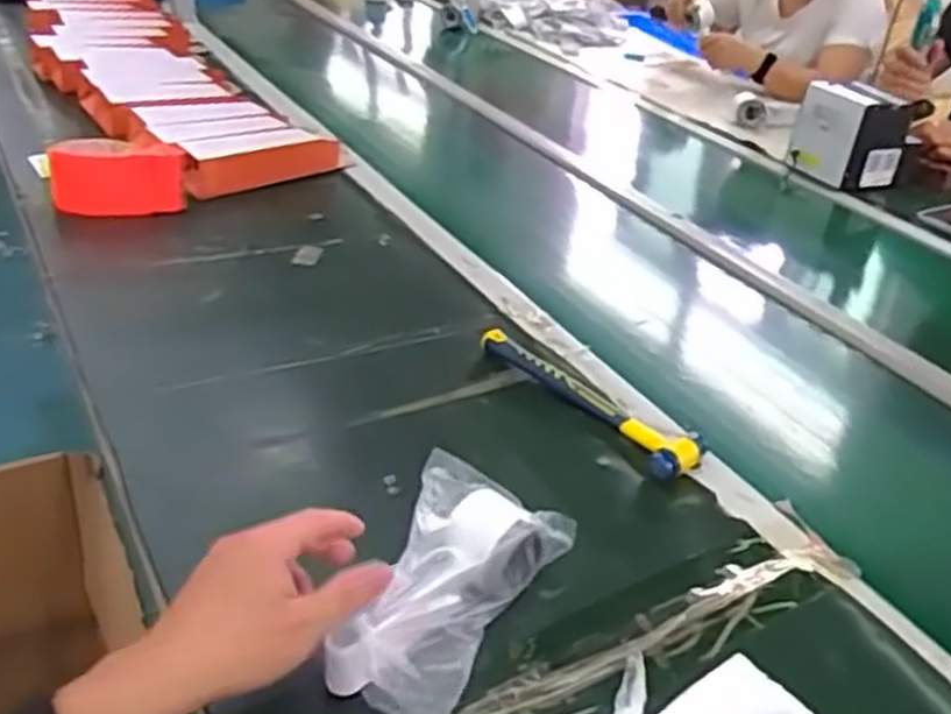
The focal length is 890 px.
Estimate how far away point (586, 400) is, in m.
0.786
